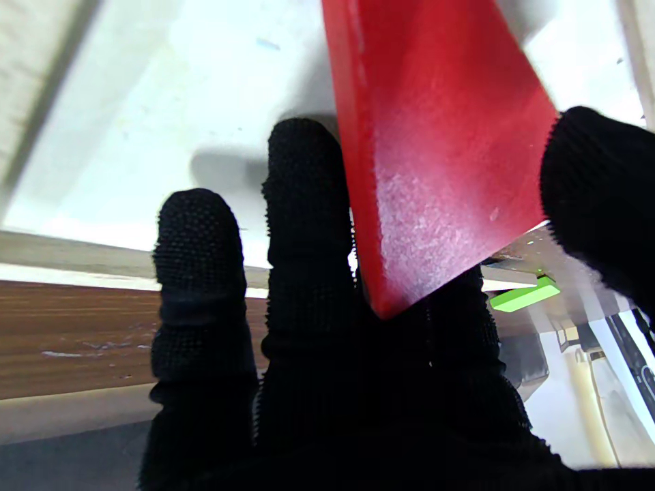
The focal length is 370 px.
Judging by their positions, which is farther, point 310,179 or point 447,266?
point 447,266

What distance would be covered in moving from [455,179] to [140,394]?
329 millimetres

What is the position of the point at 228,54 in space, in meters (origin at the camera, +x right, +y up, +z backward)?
(-0.017, 0.033, -0.065)

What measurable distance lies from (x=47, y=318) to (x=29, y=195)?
96 millimetres

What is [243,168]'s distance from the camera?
9.2 centimetres

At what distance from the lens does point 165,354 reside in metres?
0.10

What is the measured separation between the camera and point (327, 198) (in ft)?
0.27

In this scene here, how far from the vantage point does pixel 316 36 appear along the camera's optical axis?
0.07m

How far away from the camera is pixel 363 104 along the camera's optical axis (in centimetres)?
7.2

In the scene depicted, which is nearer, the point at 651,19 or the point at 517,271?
the point at 651,19

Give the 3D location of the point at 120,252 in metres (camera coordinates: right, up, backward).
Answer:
(-0.059, -0.002, -0.115)

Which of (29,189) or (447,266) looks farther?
(447,266)

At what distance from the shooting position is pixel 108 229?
4.05 inches

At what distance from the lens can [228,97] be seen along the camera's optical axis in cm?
7.3

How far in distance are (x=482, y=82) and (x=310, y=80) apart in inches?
1.53

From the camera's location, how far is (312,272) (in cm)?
8.7

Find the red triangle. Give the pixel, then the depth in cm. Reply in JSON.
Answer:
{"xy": [447, 170], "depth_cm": 9.1}

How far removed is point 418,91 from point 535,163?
0.171 ft
